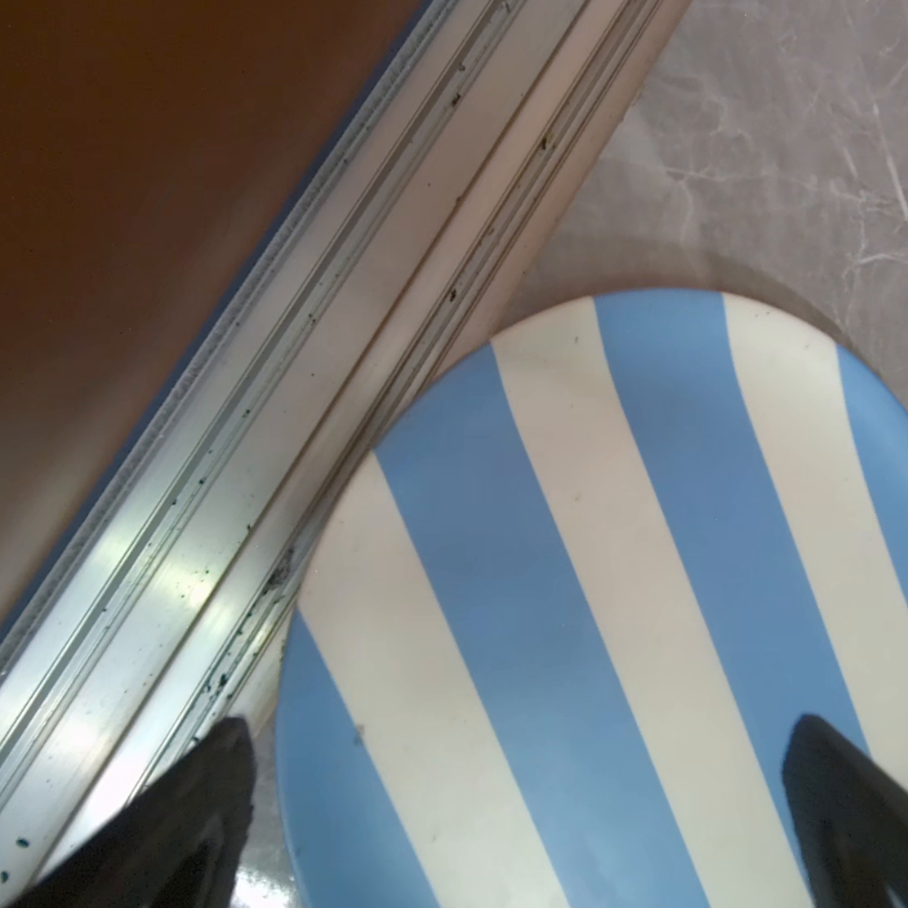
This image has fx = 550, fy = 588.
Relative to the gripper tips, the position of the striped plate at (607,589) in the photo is higher.
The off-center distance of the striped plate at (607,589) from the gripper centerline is 2 centimetres to the right.
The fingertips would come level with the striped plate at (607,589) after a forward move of 5 centimetres.
